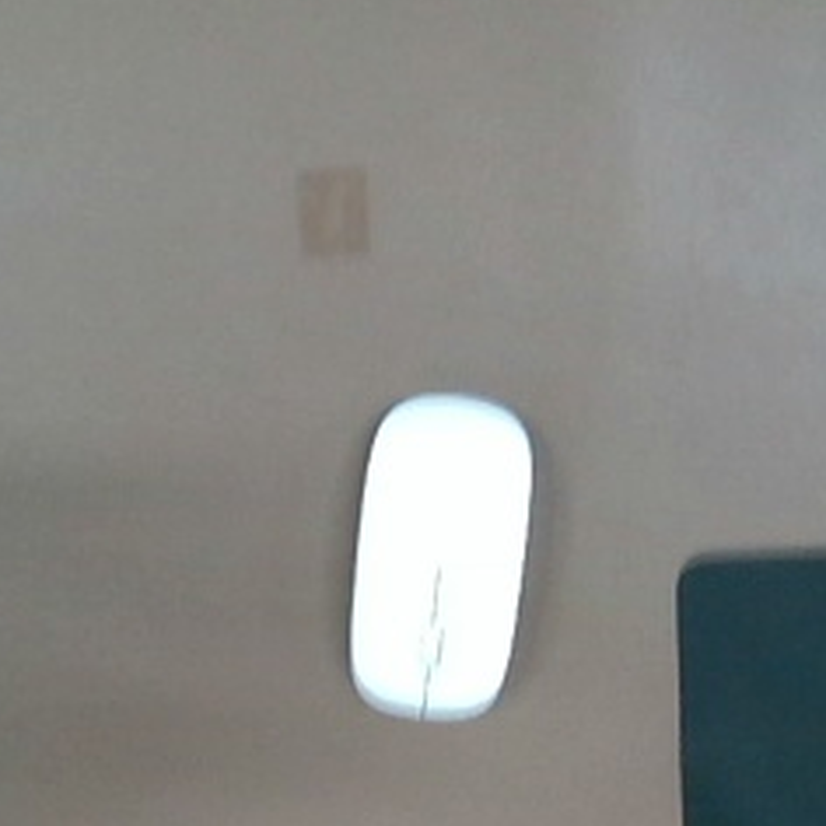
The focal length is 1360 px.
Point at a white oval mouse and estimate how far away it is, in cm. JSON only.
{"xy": [453, 456], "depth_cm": 47.6}
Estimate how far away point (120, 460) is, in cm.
48.8
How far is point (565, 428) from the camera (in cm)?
48.7
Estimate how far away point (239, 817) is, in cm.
51.1
